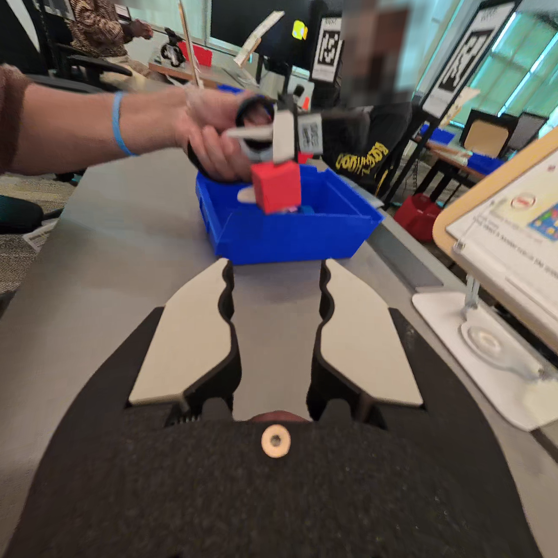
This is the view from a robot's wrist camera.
> Next: the blue bin at (x=289, y=238) or the surface at (x=243, y=181), which is closer to the camera?
the surface at (x=243, y=181)
> How far off is the grey table at (x=121, y=226) from whoever took this picture?
approx. 0.380 m
> Tell me the distance from the viewpoint to the surface at (x=29, y=96).
approx. 0.267 m
> How much extra depth does the surface at (x=267, y=144) have over the surface at (x=277, y=138)?
approx. 0.055 m
